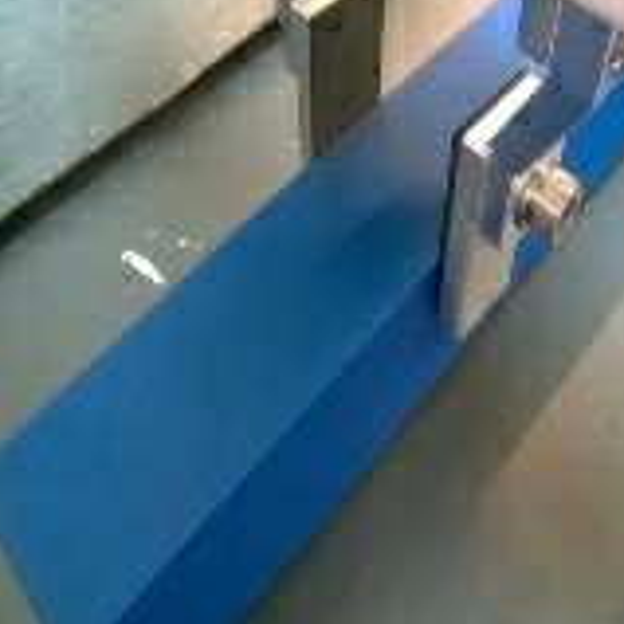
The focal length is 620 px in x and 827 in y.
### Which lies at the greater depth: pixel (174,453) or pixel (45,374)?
pixel (45,374)

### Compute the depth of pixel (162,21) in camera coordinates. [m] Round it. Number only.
0.23

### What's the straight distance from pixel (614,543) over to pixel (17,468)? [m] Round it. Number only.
0.13

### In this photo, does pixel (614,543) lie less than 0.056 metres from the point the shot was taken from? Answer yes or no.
No

